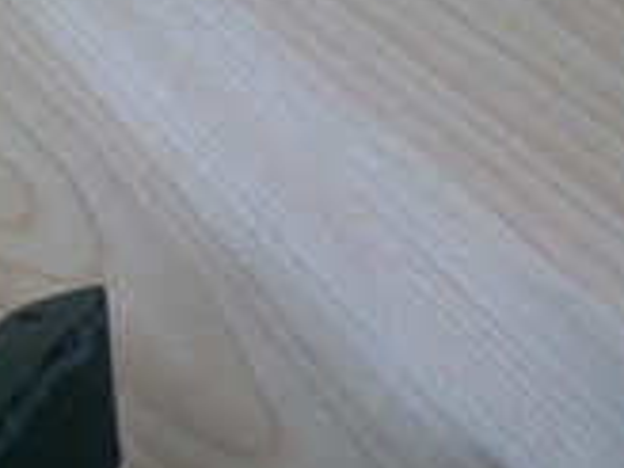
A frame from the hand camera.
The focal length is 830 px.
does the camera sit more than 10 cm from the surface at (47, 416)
No
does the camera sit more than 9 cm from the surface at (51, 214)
Yes
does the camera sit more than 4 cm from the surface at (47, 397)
Yes
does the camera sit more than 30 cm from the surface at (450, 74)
No
